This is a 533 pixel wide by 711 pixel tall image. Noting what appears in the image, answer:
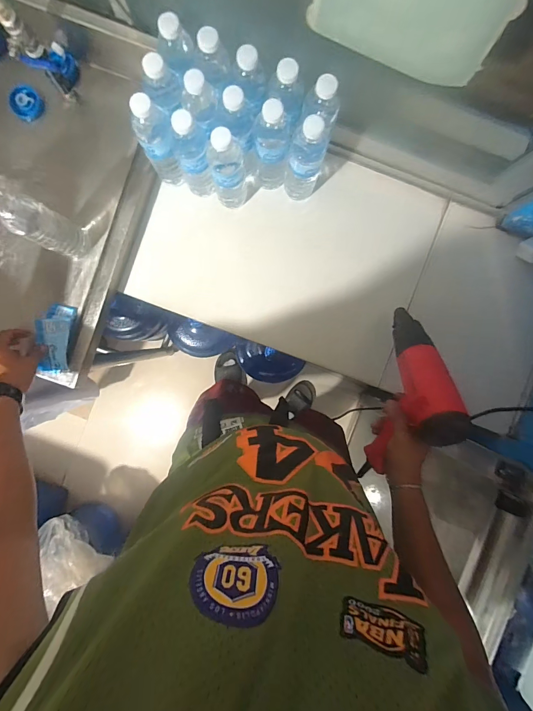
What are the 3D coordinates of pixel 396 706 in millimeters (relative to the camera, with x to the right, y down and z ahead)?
(79, 214, 214)

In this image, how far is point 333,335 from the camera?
0.800 meters

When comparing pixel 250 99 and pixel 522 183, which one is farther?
pixel 522 183

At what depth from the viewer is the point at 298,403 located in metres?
1.646

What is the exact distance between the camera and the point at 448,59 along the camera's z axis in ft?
1.512

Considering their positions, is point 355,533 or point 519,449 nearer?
point 355,533

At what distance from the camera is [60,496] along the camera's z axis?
1.592 m

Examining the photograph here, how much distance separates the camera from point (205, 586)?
0.794 feet

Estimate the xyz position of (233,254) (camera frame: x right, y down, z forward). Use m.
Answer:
(-0.072, -0.219, 0.749)

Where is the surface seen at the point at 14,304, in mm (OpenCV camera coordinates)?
(-510, -104, 695)

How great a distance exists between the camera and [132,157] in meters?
0.685

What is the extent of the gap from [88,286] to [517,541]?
92.5 cm

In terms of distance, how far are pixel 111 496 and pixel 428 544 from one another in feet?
5.015

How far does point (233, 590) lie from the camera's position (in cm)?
24.2

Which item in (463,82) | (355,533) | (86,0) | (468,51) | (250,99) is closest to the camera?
(355,533)

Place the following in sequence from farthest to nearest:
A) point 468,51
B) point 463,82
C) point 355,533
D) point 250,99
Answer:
point 250,99, point 463,82, point 468,51, point 355,533

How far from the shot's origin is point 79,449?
1.624m

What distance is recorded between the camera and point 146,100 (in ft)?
1.692

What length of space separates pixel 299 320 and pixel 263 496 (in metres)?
0.502

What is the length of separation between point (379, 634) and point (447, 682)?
1.97 inches

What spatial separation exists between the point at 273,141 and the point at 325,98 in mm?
99

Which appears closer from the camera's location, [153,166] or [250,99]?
[250,99]

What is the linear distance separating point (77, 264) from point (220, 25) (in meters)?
0.484
